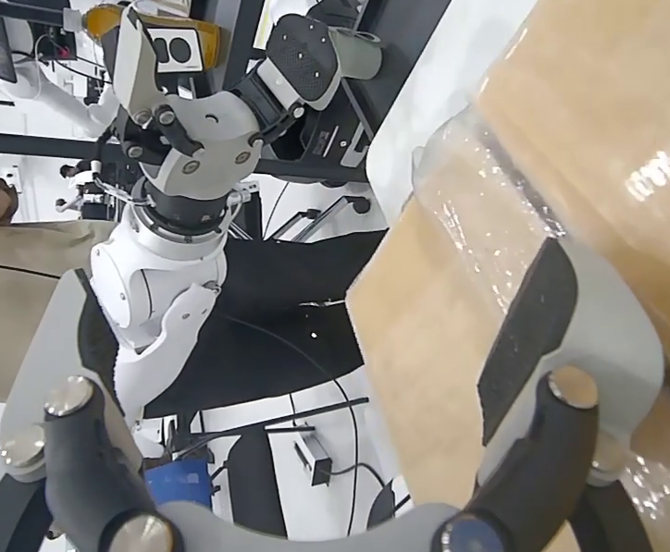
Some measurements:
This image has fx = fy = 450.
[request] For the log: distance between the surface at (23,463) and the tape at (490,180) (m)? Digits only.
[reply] 0.137
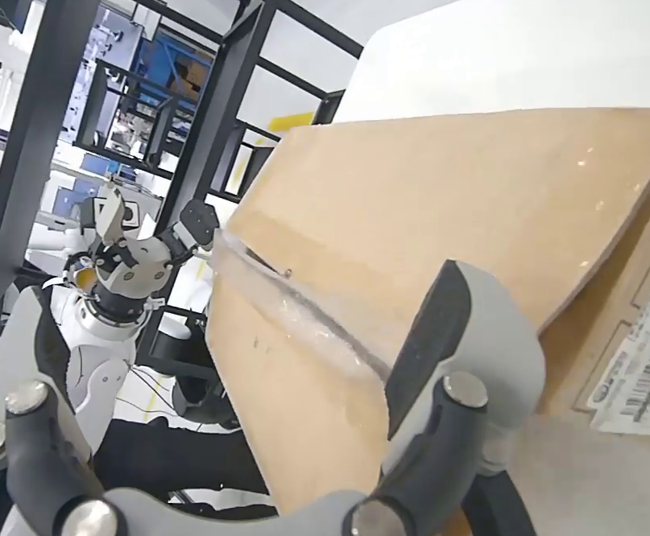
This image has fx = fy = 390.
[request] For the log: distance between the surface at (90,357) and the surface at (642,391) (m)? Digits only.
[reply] 0.451
